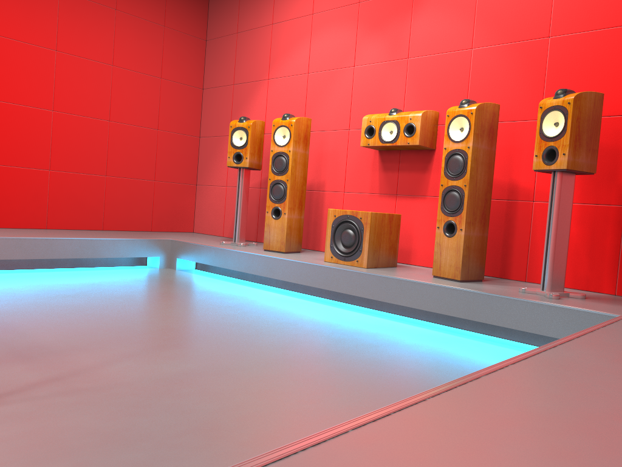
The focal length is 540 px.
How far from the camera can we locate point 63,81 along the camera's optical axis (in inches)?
180

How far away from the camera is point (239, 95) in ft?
17.1

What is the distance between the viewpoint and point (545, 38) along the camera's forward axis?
3.29m

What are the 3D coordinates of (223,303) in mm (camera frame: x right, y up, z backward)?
(-521, -416, -3197)

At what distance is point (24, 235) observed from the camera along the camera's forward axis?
12.8 feet

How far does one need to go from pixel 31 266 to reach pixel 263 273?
1725 mm

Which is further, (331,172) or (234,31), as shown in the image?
(234,31)

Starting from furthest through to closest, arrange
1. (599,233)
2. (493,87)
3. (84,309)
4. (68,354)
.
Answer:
(493,87) → (599,233) → (84,309) → (68,354)

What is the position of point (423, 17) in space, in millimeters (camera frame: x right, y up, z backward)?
(808, 1544, -3863)

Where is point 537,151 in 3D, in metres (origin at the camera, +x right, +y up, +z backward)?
(1.18, 0.43, -2.80)

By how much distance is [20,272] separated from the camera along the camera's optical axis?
375 cm

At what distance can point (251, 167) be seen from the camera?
4.39 metres

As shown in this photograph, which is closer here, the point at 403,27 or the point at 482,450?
the point at 482,450

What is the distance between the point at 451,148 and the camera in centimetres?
313

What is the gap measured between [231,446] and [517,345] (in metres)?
1.84

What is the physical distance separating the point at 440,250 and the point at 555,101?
3.31ft

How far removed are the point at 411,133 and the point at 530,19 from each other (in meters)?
1.00

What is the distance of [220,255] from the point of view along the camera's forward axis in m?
4.12

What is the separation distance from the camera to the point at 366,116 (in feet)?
12.9

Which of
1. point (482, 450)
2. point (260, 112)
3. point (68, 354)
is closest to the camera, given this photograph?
point (482, 450)

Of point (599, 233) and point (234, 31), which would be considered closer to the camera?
point (599, 233)

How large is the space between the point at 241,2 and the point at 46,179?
2465 mm

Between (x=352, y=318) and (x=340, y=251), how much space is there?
64cm
